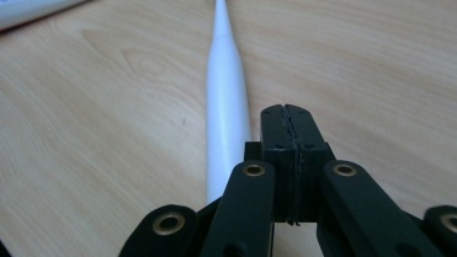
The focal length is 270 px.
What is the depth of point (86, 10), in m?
0.249
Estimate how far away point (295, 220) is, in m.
0.078
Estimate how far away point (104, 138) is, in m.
0.172
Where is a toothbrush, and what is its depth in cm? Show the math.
Location: (227, 105)
Edges: (208, 86), (245, 85)
Size in pixels = √((245 − 208)² + (86 − 85)²) = 37 px
Real size ≈ 2.3 cm
Depth = focal length × real size / size in pixels = 270 × 2.3 / 37 = 16.8 cm
